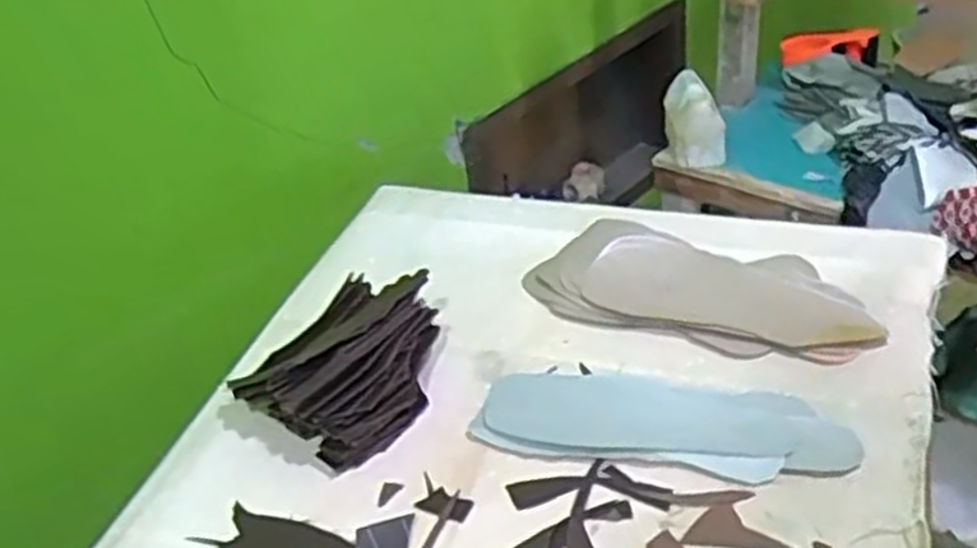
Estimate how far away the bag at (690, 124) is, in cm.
131.6
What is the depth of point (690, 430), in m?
0.767
